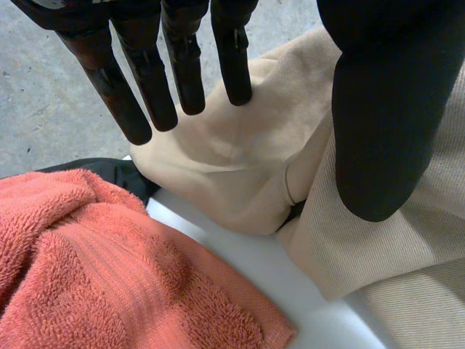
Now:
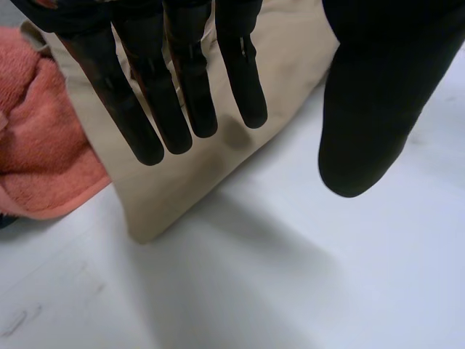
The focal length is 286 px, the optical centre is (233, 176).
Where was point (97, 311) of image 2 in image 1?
out of view
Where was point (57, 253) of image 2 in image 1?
out of view
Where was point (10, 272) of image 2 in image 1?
out of view
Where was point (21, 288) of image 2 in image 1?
out of view
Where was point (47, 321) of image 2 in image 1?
out of view
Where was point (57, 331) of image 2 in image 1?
out of view
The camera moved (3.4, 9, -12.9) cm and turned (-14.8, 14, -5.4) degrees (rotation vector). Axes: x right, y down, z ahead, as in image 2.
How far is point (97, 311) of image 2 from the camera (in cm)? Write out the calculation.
In image 1: out of view, so can't triangulate
Depth by eye ≈ 17.0 cm
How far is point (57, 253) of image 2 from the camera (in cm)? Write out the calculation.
In image 1: out of view, so can't triangulate
Depth by eye ≈ 19.6 cm
